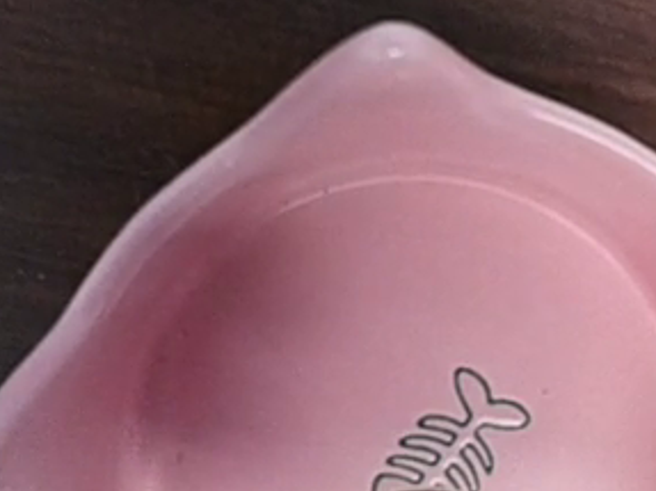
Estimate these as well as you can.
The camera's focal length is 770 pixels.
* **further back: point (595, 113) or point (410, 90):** Point (595, 113).
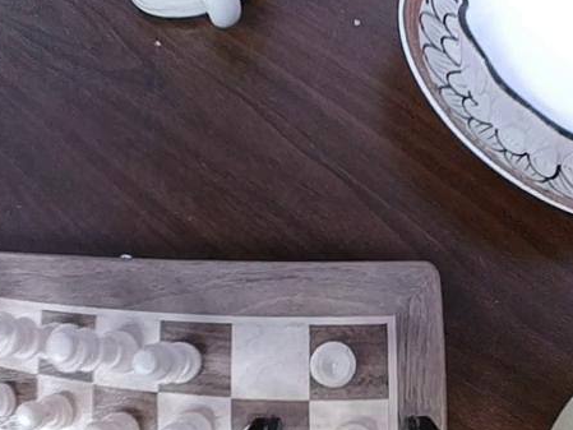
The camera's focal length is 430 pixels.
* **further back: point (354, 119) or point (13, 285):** Point (354, 119).
